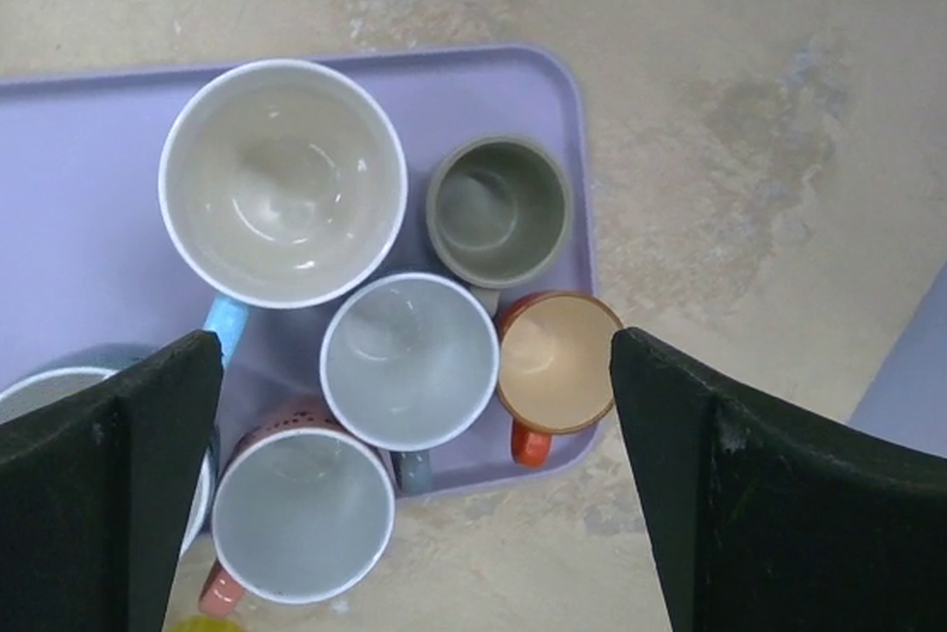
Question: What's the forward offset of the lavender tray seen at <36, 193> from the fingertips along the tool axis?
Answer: 5.4 in

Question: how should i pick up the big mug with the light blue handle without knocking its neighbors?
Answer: grip it firmly and lift it straight up before moving it sideways.

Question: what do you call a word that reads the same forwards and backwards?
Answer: it's called a palindrome, like "level".

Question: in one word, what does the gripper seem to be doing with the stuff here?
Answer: organizing

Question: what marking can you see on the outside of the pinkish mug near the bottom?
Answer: it has small dark spots on its outer side.

